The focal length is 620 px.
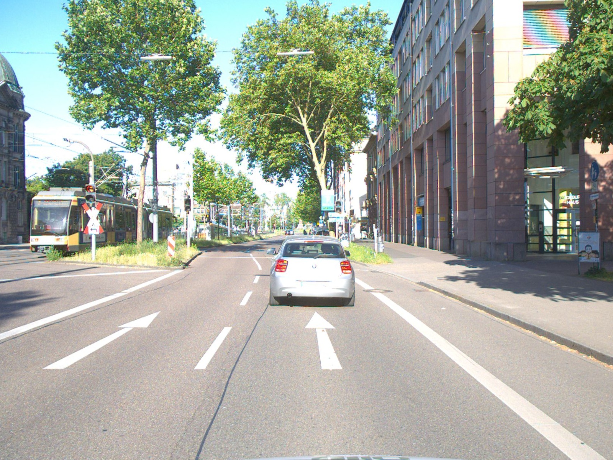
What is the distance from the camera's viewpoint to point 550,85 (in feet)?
54.2

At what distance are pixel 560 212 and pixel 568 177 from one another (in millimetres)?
1962

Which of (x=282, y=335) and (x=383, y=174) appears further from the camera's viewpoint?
(x=383, y=174)

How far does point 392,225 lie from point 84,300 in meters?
52.2

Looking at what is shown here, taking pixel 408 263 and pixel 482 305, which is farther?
pixel 408 263

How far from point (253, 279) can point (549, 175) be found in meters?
17.6

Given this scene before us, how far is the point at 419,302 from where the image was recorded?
45.0ft

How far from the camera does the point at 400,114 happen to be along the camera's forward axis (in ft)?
184

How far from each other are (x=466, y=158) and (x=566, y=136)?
16.4m

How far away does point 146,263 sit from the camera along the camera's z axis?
2467cm

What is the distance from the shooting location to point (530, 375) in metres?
6.65

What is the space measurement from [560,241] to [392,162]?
30.9 meters

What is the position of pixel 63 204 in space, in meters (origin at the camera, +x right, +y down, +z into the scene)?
(-12.18, -1.24, 31.39)

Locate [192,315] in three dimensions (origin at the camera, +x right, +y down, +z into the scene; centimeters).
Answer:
(-205, 147, 1126)

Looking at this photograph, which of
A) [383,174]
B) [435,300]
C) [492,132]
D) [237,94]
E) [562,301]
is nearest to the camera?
[562,301]

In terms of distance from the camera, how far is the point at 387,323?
10397 mm

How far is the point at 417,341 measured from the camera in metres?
8.65

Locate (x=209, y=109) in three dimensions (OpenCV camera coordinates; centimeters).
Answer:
(-476, -565, 3048)

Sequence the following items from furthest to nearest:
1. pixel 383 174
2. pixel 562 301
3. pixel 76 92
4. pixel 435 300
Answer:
pixel 383 174 → pixel 76 92 → pixel 435 300 → pixel 562 301

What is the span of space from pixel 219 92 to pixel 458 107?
1296 centimetres

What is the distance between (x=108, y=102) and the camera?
28822 mm

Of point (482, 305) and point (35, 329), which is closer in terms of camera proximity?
point (35, 329)

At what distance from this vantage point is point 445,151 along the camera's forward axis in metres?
39.2
